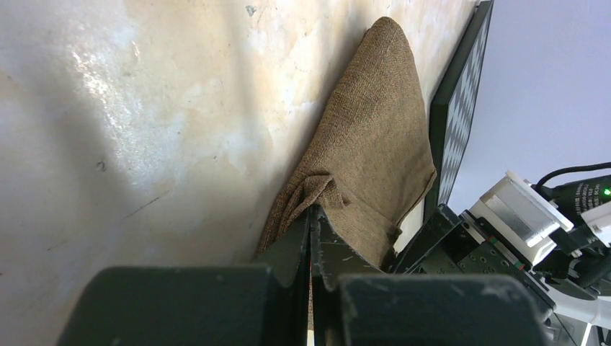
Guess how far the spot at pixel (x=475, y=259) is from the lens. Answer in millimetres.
Approximately 246 mm.
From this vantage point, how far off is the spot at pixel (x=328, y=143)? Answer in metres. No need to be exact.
0.15 m from the camera.
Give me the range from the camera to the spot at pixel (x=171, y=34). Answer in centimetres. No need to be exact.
Depth: 8 cm.
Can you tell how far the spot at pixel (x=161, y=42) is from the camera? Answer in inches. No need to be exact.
The spot at pixel (x=161, y=42) sits about 3 in away.
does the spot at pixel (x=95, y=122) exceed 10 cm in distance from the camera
no
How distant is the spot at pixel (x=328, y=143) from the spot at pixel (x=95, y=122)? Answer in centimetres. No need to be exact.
About 10 cm, straight-line.
